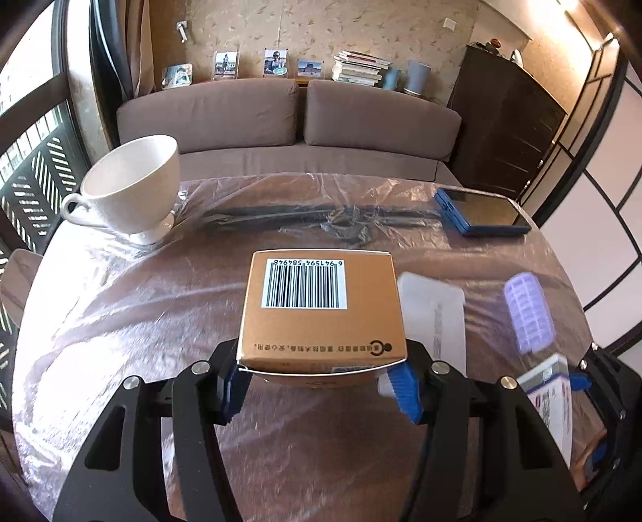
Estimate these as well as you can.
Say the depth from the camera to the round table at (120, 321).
5.1 inches
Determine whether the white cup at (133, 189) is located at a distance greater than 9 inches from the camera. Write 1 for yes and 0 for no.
0
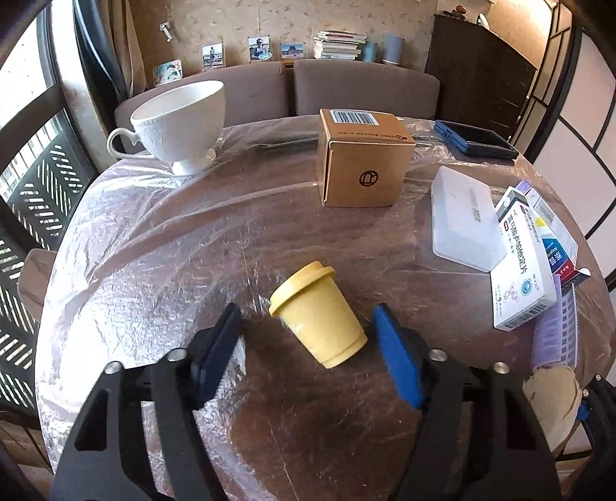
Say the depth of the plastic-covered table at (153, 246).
5.6 inches
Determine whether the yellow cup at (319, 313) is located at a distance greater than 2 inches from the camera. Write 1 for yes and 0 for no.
1
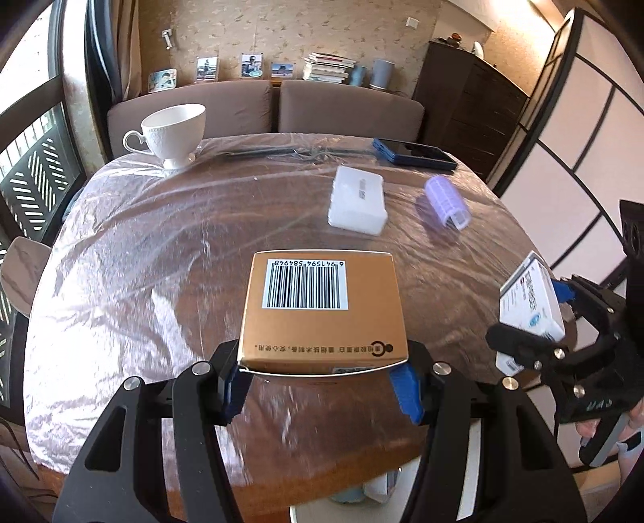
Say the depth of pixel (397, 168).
13.3 inches
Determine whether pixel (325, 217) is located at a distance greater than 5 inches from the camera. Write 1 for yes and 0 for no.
1
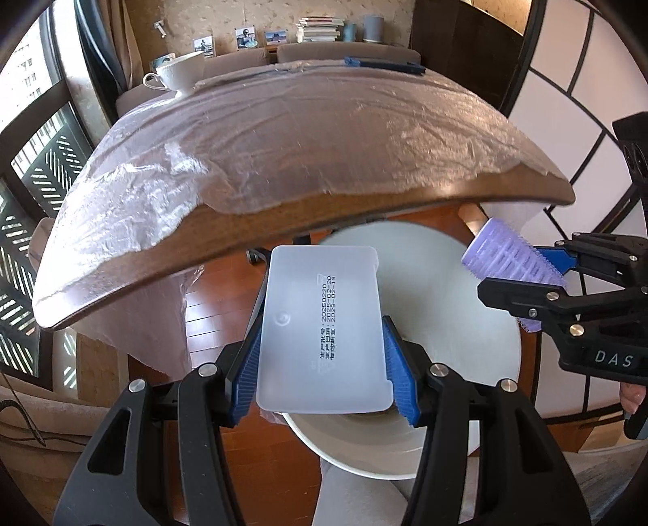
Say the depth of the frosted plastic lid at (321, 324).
3.8 inches
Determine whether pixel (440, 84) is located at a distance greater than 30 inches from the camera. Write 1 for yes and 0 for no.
0
